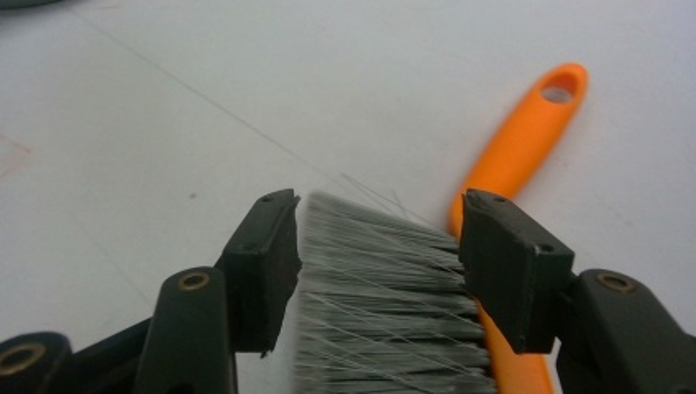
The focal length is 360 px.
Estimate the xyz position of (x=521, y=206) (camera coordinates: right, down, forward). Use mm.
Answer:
(76, 4, 155)

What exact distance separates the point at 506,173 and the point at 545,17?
0.426 feet

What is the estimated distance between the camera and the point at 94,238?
16.5 centimetres

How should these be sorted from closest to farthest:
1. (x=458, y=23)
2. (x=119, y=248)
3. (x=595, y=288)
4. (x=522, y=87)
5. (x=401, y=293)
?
(x=595, y=288)
(x=401, y=293)
(x=119, y=248)
(x=522, y=87)
(x=458, y=23)

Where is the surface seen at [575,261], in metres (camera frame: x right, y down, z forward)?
(0.091, 0.025, 0.140)

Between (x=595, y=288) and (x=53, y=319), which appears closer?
(x=595, y=288)

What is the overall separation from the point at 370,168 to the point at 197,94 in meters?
0.116

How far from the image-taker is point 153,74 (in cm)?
22.3

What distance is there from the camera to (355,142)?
18.0 centimetres

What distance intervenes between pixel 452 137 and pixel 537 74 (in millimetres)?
66

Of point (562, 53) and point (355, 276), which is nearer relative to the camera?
point (355, 276)

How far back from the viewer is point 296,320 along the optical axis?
13.7 centimetres

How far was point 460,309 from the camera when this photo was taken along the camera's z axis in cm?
13.0

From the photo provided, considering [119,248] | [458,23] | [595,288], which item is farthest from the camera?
[458,23]

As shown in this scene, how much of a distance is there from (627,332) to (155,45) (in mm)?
281

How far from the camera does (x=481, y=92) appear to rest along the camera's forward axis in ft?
0.625

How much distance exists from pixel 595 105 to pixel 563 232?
0.255 ft

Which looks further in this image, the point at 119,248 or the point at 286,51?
the point at 286,51

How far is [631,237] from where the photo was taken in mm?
144

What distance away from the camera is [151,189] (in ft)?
0.580

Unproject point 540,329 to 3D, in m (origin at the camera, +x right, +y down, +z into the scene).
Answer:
(0.039, 0.027, 0.072)

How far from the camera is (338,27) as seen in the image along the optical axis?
0.756 feet

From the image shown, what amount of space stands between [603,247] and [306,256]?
4.75 inches
